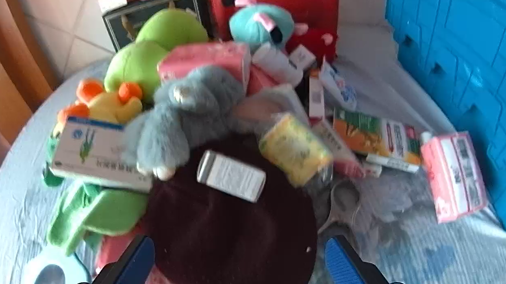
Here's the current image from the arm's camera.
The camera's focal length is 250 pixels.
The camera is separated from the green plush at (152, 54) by 33.6 centimeters.
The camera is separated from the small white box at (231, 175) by 23.8 centimeters.
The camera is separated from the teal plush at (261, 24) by 33.4 centimeters.
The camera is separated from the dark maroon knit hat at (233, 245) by 24.1 centimeters.
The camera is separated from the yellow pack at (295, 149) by 27.2 centimeters.
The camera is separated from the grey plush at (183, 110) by 23.4 centimeters.
